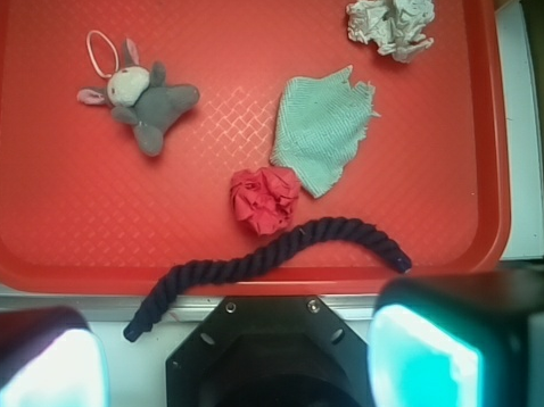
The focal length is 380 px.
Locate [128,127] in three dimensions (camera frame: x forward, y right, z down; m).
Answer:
(0.278, -0.110, -0.058)

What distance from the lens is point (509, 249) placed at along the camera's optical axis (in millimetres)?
313

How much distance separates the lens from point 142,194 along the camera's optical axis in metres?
0.28

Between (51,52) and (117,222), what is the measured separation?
14.5cm

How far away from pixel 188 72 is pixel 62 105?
0.333ft

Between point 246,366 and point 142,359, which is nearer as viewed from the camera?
point 246,366

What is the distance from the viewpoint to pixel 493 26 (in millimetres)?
299

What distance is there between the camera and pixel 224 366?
0.24 meters

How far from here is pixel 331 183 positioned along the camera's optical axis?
0.28 metres

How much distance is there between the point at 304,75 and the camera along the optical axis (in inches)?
11.65

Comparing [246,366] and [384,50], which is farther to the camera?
[384,50]

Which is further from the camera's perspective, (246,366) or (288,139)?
(288,139)

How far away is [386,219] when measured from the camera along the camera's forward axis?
29.6 centimetres

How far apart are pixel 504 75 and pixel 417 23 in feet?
0.34

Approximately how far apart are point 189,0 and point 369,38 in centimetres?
14.5

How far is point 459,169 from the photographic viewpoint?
30.6 cm

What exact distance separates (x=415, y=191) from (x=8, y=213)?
1.037 feet

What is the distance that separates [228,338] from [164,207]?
0.350ft

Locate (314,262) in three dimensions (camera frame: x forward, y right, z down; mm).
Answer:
(288, 32, 44)

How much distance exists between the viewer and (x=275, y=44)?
0.967 ft

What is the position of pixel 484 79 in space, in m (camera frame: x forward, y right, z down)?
(0.302, 0.170, -0.099)
